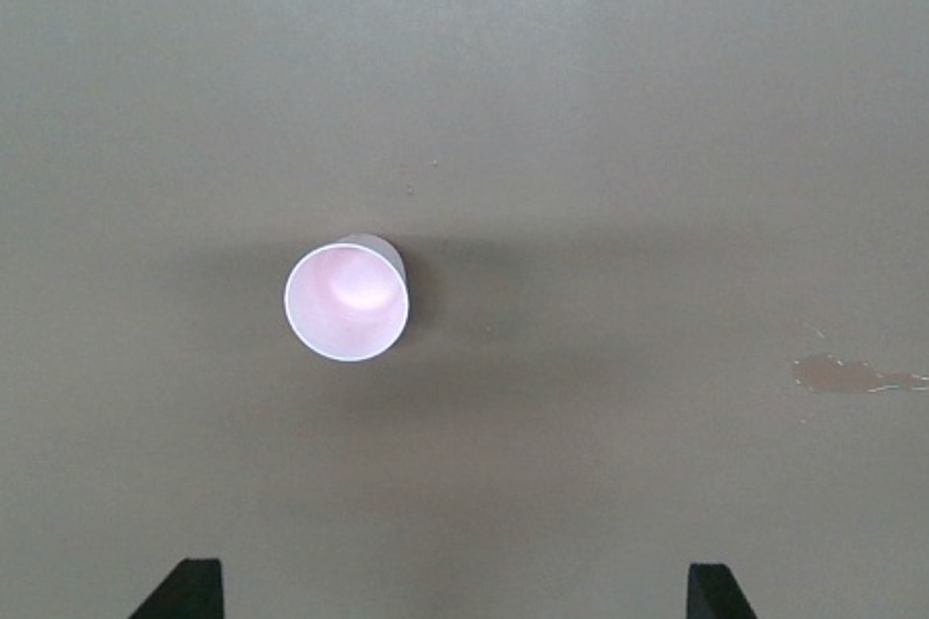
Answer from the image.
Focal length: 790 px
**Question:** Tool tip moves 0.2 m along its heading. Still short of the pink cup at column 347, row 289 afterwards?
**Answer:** yes

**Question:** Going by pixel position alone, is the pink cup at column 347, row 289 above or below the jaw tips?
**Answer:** above

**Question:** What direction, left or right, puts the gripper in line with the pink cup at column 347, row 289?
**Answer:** left

